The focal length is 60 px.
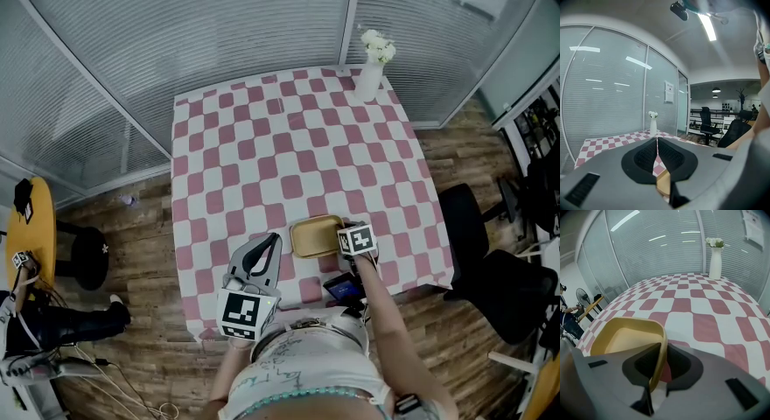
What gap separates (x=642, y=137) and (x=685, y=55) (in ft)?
10.95

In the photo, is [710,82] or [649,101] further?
[710,82]

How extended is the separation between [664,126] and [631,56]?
147.6cm

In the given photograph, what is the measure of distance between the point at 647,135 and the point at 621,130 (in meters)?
0.36

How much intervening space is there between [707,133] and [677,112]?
95.2 centimetres

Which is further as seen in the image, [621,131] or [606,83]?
[621,131]

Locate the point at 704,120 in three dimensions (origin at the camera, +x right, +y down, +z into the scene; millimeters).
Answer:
(1322, 508, 1873)

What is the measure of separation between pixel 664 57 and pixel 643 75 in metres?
0.87

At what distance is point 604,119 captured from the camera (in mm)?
508

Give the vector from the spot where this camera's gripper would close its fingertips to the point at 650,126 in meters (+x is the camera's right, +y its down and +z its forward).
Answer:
(-0.176, 0.238, 0.680)

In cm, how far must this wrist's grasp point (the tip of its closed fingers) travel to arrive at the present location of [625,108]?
79.6

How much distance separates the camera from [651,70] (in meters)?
1.05

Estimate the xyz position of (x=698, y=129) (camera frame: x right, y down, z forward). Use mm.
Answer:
(1704, 1243, 2913)

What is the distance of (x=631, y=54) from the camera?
0.74 metres

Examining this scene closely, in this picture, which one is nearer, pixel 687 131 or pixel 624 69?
pixel 624 69

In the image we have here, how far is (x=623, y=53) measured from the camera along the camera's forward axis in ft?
2.08

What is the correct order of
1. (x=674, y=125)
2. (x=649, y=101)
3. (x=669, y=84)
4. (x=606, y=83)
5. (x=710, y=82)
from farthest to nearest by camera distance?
(x=710, y=82) > (x=674, y=125) > (x=669, y=84) > (x=649, y=101) > (x=606, y=83)

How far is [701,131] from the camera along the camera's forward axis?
1.03 meters

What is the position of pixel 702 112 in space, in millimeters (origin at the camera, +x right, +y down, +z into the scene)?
(1257, 261, 1948)

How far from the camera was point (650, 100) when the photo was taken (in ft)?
3.42

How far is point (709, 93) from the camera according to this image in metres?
3.91

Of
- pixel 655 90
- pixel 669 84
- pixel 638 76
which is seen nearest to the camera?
pixel 638 76

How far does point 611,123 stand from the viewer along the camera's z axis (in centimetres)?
57.3

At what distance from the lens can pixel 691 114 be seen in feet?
13.74

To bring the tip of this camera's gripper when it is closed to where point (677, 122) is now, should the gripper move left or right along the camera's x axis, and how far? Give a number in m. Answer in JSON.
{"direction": "right", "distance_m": 0.396}

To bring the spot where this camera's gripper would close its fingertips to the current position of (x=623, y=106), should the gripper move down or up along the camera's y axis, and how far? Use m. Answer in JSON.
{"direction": "up", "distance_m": 0.035}

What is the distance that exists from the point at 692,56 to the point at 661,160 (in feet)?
11.88
